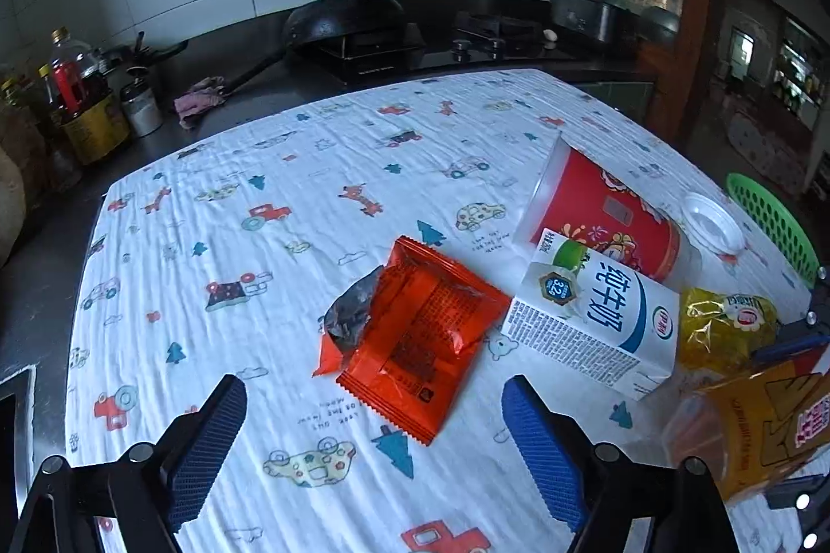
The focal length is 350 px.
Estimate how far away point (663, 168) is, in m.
0.33
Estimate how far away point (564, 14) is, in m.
0.78
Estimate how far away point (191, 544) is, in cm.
13.9
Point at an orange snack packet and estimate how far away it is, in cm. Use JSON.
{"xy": [430, 312], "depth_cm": 20.6}
